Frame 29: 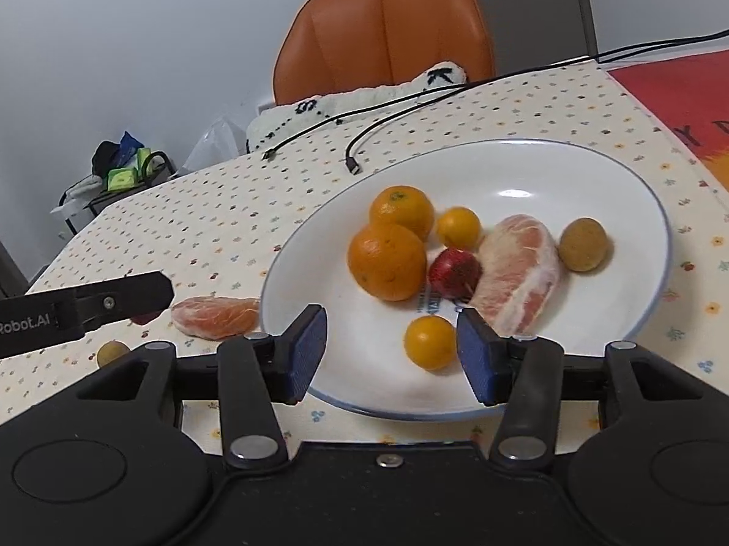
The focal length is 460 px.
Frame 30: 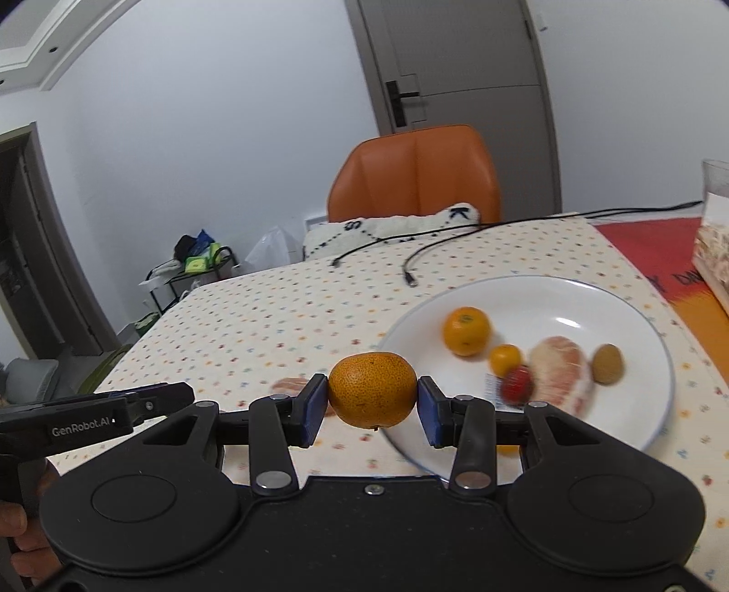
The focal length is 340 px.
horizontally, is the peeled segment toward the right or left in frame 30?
Right
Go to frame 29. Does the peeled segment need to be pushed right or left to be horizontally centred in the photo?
Right
